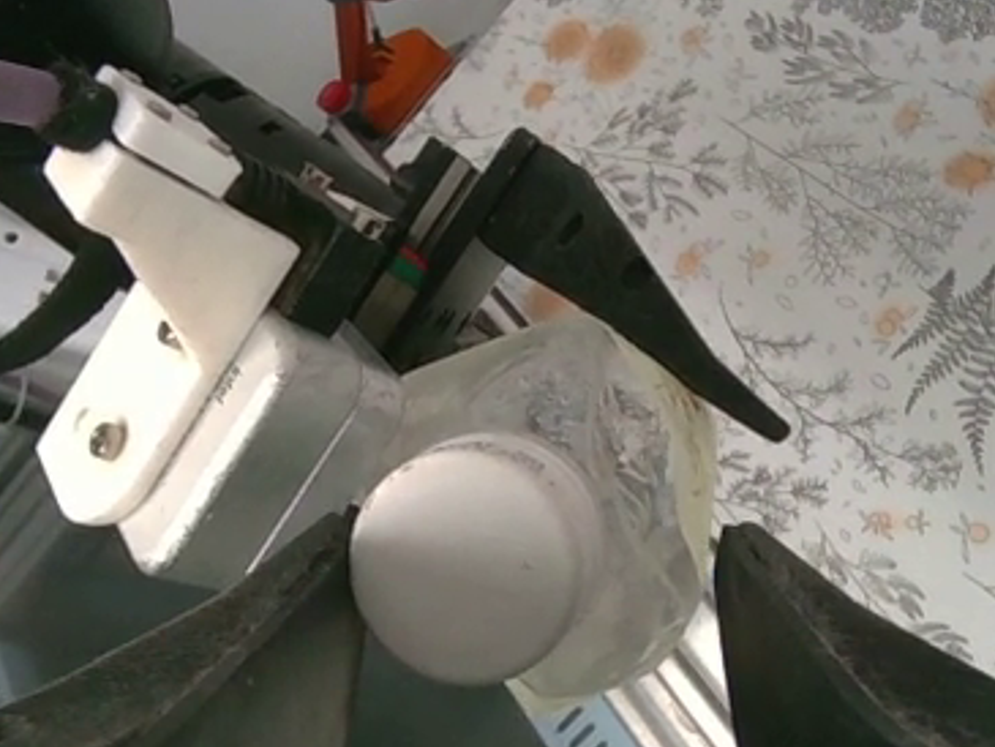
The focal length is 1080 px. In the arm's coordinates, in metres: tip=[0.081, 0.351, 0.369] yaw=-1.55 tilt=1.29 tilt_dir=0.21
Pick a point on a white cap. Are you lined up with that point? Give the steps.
White cap: pixel (464, 562)
Where the gripper would land if it went straight down: (540, 539)
Offset right in the image ≈ 0.003 m
Offset up in the image ≈ -0.007 m
Image right, in the arm's axes = (cos(yaw), sin(yaw)) = (cos(-1.55), sin(-1.55)) = (0.021, -1.000)
Image up, in the arm's axes = (-sin(yaw), cos(yaw)) = (1.000, 0.021)
Move = offset right · image right + offset up · image up = 0.003 · (0.021, -1.000) + (-0.007) · (1.000, 0.021) = (-0.007, -0.003) m
New position = tip + move = (0.081, 0.351) + (-0.007, -0.003) = (0.074, 0.348) m
Length of the move = √((-0.007)² + (-0.003)²) = 0.008 m
Lined up (within 0.02 m)? 0.008 < 0.02, so yes
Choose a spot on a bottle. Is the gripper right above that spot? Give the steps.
Bottle: pixel (617, 467)
Where the gripper would land if it went straight down: (540, 539)
Offset right in the image ≈ 0.003 m
Offset up in the image ≈ 0.015 m
Image right, in the arm's axes = (cos(yaw), sin(yaw)) = (cos(-1.55), sin(-1.55)) = (0.021, -1.000)
Image up, in the arm's axes = (-sin(yaw), cos(yaw)) = (1.000, 0.021)
Move = offset right · image right + offset up · image up = 0.003 · (0.021, -1.000) + 0.015 · (1.000, 0.021) = (0.015, -0.003) m
New position = tip + move = (0.081, 0.351) + (0.015, -0.003) = (0.096, 0.348) m
Length of the move = √(0.015² + (-0.003)²) = 0.015 m
Lined up (within 0.02 m)? 0.015 < 0.02, so yes
